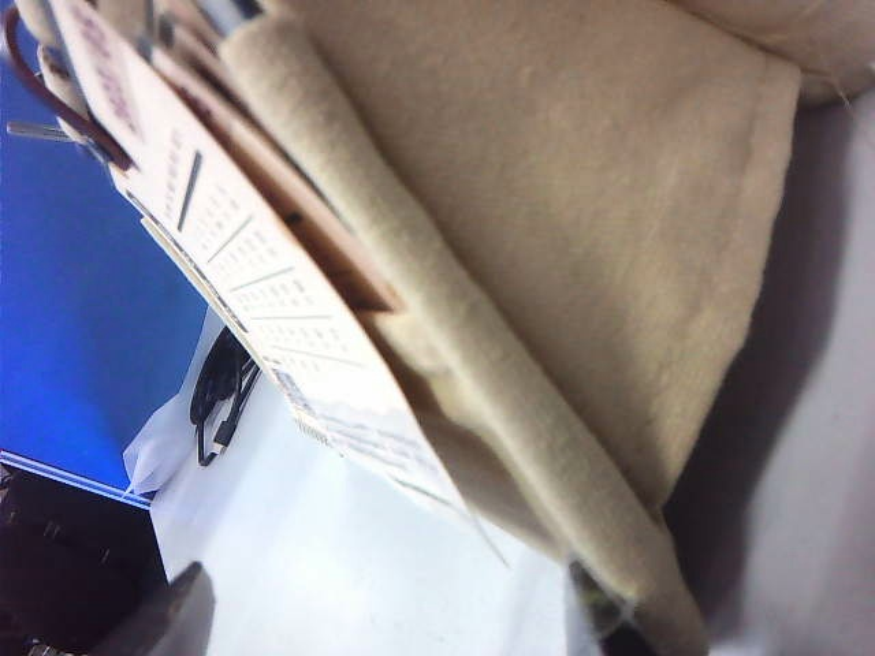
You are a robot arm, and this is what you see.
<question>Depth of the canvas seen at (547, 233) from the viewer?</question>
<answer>The canvas seen at (547, 233) sits about 10.0 centimetres away.</answer>
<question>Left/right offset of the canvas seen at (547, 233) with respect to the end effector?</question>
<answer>Around 2.5 centimetres right.</answer>
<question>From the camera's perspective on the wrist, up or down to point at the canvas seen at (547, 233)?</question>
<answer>I'd say up.</answer>
